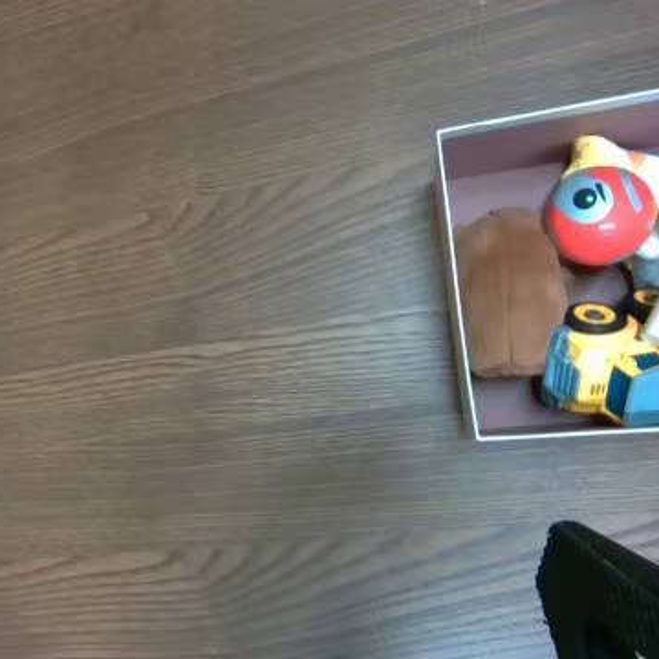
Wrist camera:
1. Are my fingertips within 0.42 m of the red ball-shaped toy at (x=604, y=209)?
Yes.
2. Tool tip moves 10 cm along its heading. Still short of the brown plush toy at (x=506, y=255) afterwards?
Yes.
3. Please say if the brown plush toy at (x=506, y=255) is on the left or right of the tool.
right
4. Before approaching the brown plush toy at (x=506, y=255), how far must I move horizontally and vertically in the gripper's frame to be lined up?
0.150 m to the right / 0.043 m down.
